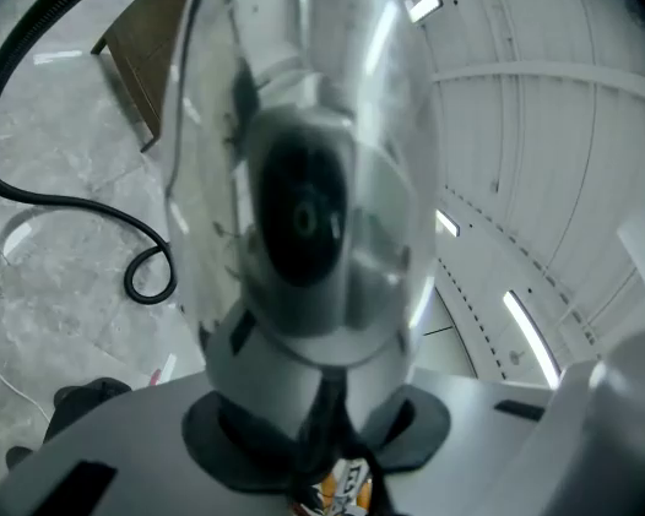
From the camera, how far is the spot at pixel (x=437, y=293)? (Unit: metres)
3.62
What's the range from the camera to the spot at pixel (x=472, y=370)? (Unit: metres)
2.31
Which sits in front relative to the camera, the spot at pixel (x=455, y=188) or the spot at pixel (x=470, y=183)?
spot at pixel (x=470, y=183)
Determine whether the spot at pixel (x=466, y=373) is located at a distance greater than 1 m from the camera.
yes
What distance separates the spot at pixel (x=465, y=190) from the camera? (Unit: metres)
2.33
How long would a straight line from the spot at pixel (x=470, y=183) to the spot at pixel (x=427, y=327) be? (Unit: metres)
2.60
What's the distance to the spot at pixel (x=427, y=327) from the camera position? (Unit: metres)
3.17
